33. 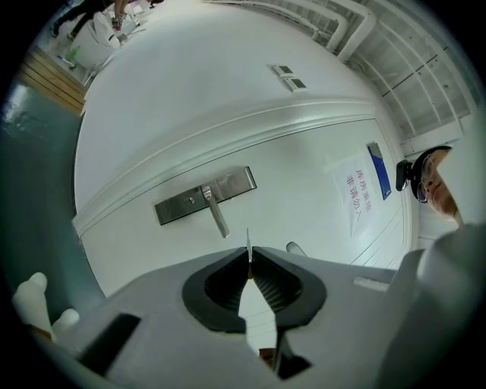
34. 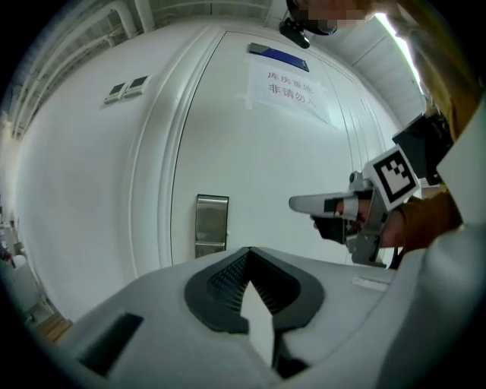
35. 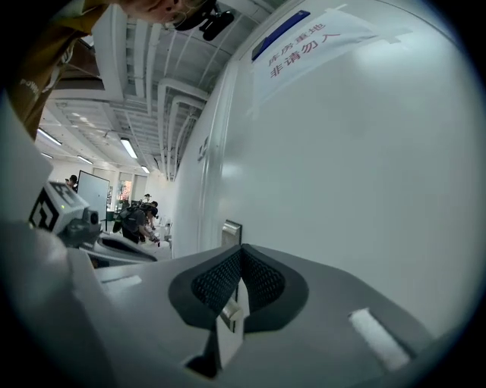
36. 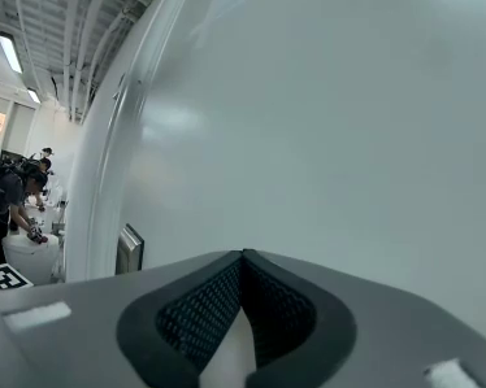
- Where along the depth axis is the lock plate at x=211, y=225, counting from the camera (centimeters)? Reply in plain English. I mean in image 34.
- Approximately 22.9cm.
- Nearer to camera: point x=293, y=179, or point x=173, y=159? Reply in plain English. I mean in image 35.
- Point x=293, y=179, it seems.
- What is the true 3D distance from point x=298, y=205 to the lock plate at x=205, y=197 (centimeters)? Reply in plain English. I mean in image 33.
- Close to 27.6cm.
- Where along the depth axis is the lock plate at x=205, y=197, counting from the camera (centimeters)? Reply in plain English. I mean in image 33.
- About 31.2cm from the camera.
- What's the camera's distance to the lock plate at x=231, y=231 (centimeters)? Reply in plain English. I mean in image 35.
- Estimated at 23.2cm.
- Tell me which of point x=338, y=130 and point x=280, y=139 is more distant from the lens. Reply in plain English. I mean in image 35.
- Probably point x=280, y=139.
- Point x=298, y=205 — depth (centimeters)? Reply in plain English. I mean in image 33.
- Around 32.6cm.
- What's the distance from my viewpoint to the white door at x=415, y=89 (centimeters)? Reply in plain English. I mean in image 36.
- It's 5.5cm away.
